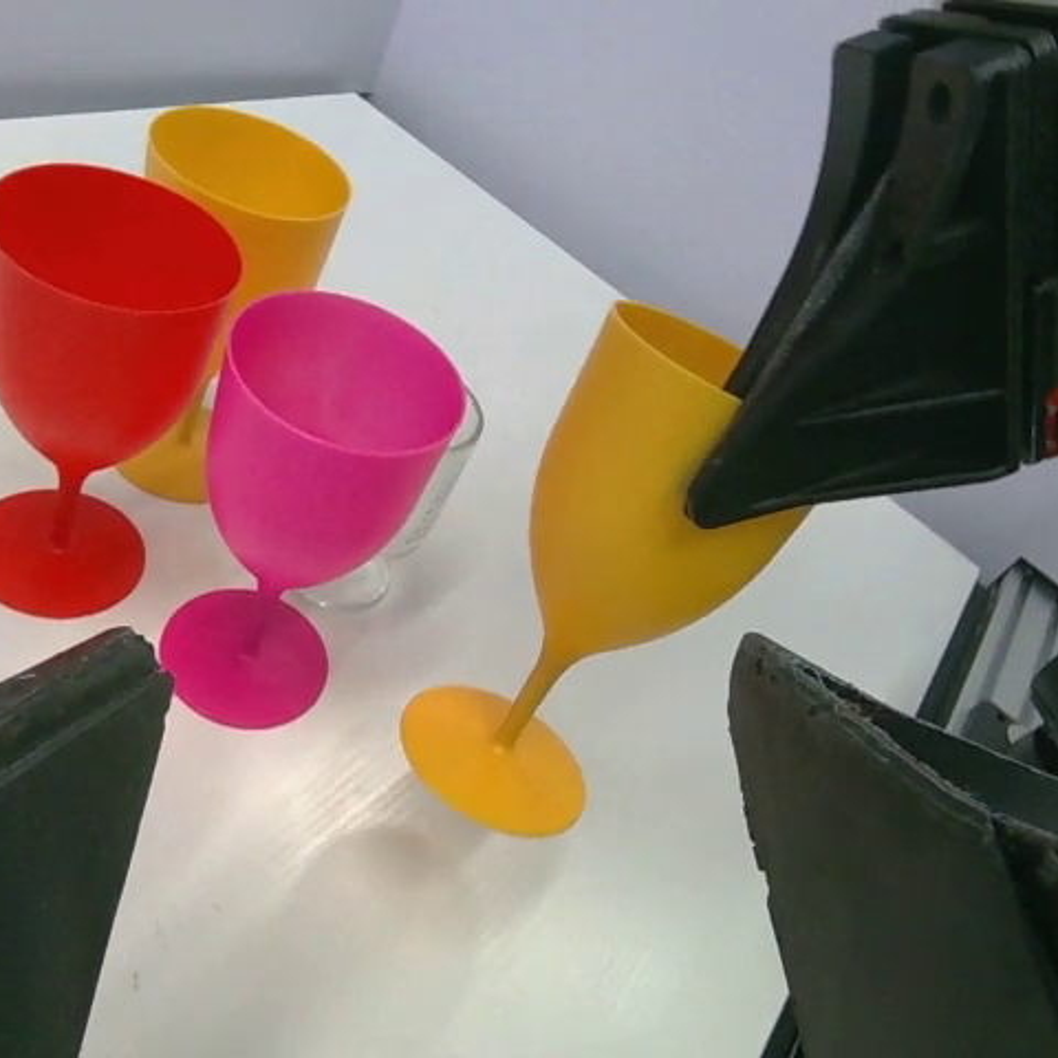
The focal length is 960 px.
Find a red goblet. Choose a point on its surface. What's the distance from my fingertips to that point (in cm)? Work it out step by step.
Where the fingertips would meet: pixel (440, 646), depth: about 14.9 cm
Red goblet: pixel (111, 274), depth: about 35.8 cm
Forward = object depth - fingertip depth = 35.8 - 14.9 = 20.9 cm
Right of the fingertips: about -13.1 cm
Down from the fingertips: about -11.6 cm
Straight-line distance = sqrt(forward^2 + right^2 + down^2) = sqrt(20.9^2 + (-13.1)^2 + (-11.6)^2) = 27.3 cm
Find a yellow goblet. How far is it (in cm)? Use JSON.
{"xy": [635, 571], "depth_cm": 27.9}
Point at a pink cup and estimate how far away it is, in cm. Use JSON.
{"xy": [338, 413], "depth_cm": 37.0}
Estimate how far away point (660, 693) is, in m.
0.516
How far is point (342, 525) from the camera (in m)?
0.314
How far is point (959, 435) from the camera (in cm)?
23.7
